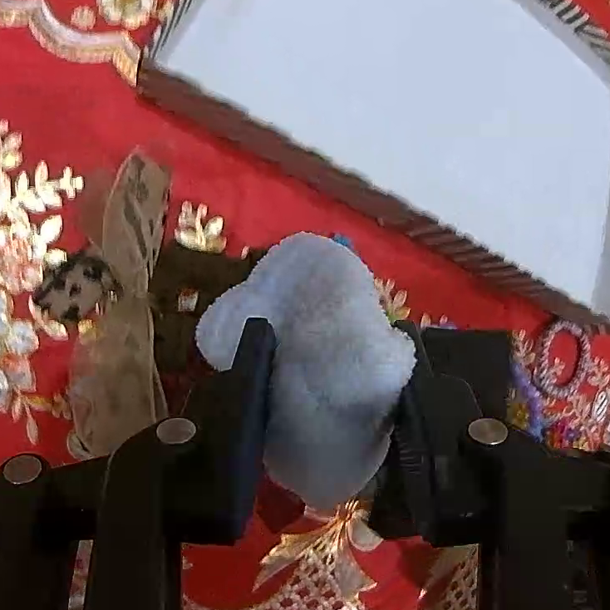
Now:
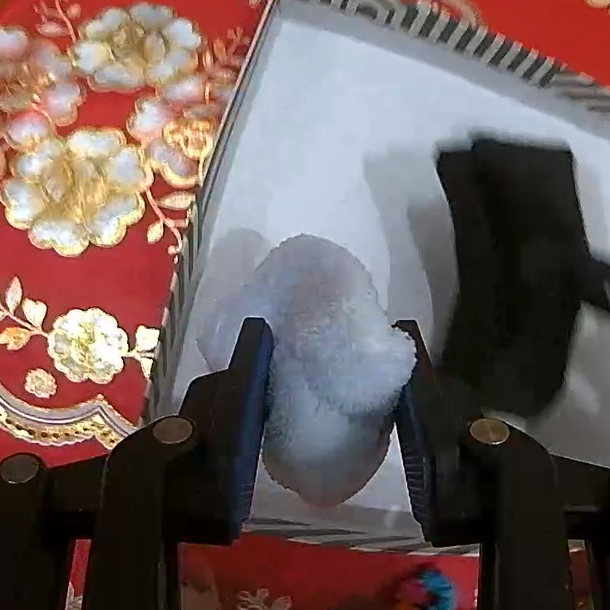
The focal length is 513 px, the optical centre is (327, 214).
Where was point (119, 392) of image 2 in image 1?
[140, 33]
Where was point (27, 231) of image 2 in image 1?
out of view
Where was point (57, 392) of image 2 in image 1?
[94, 24]
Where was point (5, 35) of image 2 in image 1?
out of view
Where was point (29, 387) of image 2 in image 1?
[74, 18]
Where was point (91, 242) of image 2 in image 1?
out of view
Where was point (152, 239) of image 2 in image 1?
out of view
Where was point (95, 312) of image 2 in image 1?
out of view
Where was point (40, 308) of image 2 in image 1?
out of view
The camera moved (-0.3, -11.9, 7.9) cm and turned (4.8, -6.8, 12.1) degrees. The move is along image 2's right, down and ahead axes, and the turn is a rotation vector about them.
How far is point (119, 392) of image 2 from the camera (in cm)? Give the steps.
In image 1: (140, 33)
Lens distortion: too large to triangulate
Depth by eye ≈ 17.3 cm
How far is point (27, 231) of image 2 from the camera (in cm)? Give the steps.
In image 1: out of view, so can't triangulate
Depth by eye ≈ 18.3 cm
